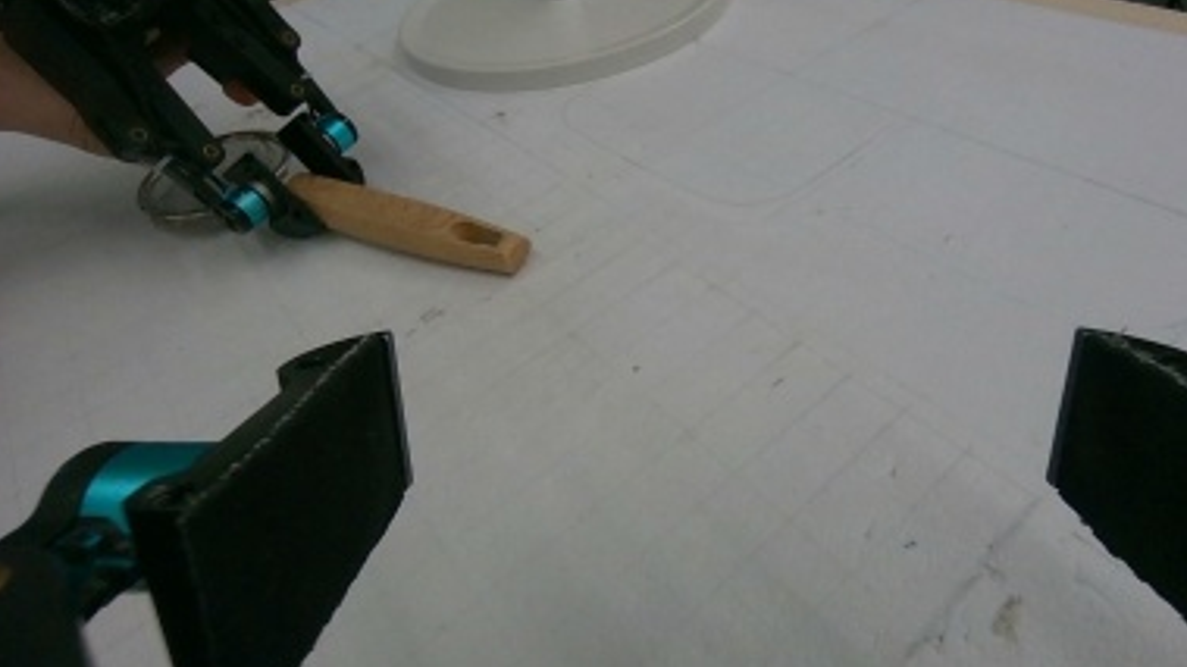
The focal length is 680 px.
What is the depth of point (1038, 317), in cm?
20.8
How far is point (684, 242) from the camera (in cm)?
25.8
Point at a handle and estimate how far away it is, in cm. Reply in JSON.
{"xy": [405, 223], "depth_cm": 26.5}
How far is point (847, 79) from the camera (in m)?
0.328
